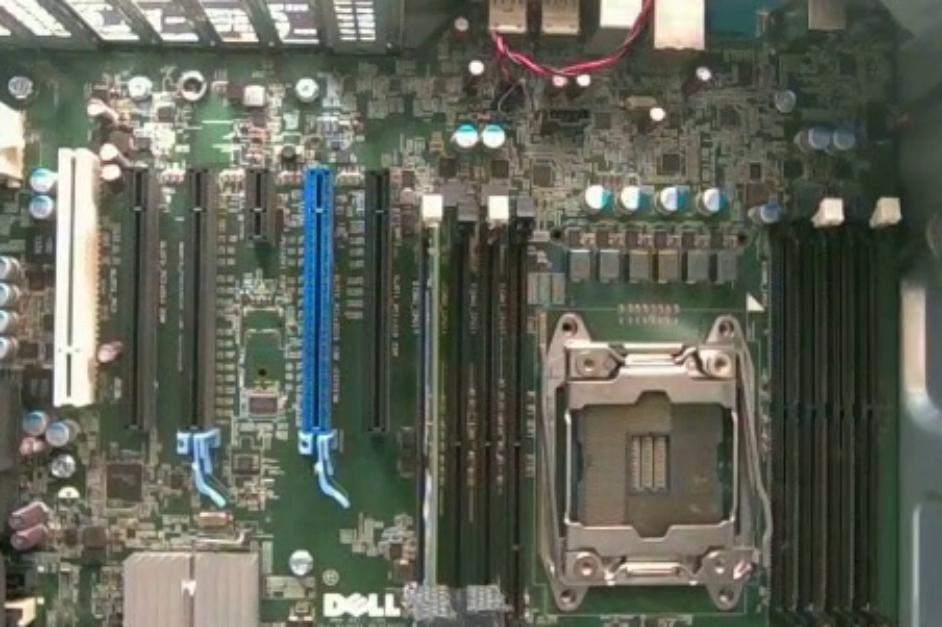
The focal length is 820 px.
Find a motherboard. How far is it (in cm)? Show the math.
Pixel: (359, 332)
Opposite edges: (24, 390), (895, 387)
Span in pixels = √((895 − 24)² + (390 − 387)²) = 871 px
Real span ≈ 31.1 cm
Distance from the camera = focal length × real span ÷ span in pixels = 820 × 31.1 ÷ 871 = 29.3 cm
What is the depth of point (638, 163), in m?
0.297
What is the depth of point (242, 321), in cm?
29.1
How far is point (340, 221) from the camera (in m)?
0.293
